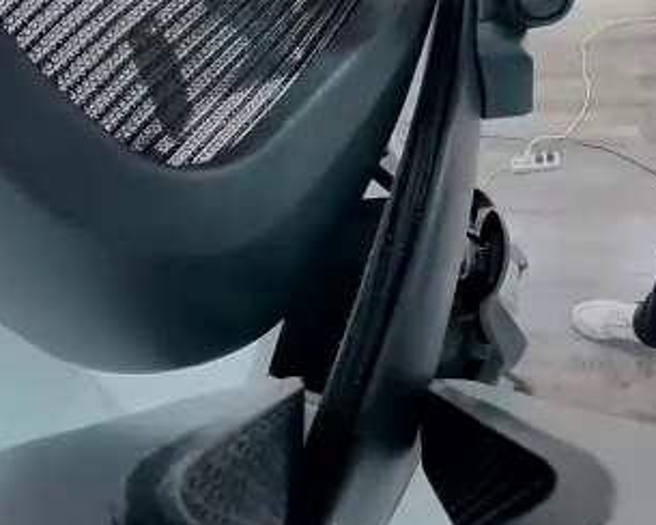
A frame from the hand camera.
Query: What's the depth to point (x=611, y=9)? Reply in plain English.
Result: Measured from the camera, point (x=611, y=9) is 112.6 cm away.
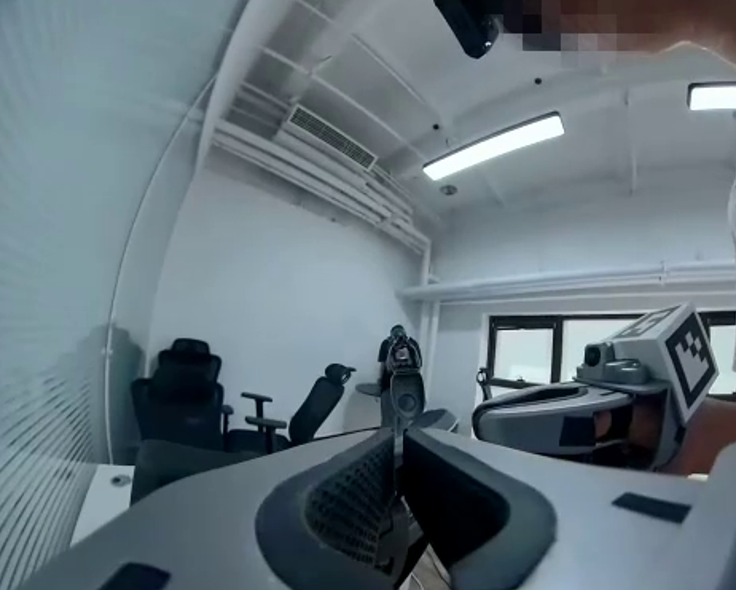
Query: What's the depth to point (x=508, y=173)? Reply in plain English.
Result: Measured from the camera, point (x=508, y=173) is 256.7 cm away.
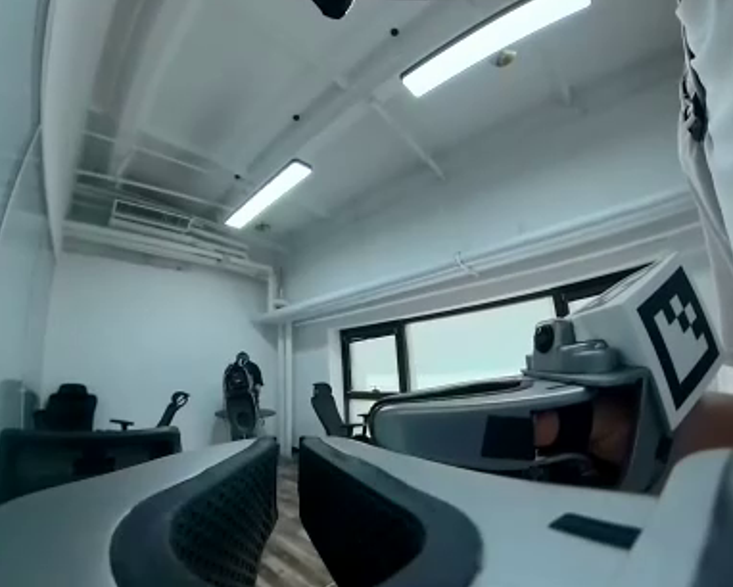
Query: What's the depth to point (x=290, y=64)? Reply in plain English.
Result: Measured from the camera, point (x=290, y=64) is 211.6 cm away.
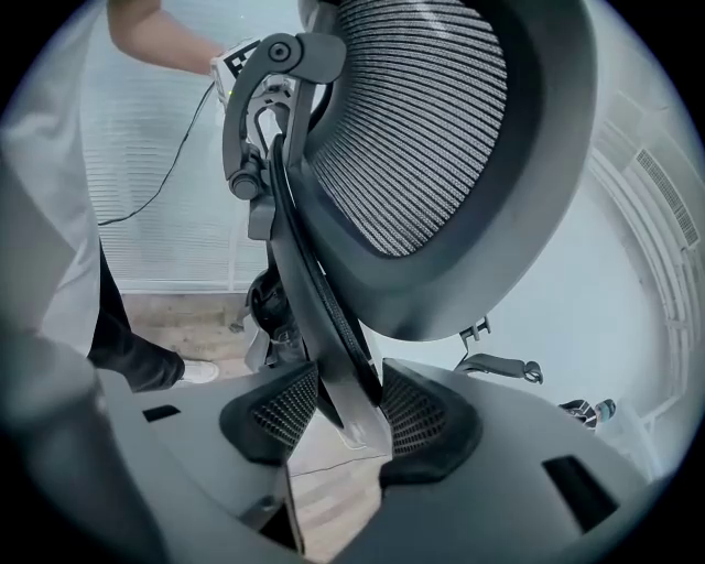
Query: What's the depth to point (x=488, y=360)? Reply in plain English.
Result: Measured from the camera, point (x=488, y=360) is 125.0 cm away.
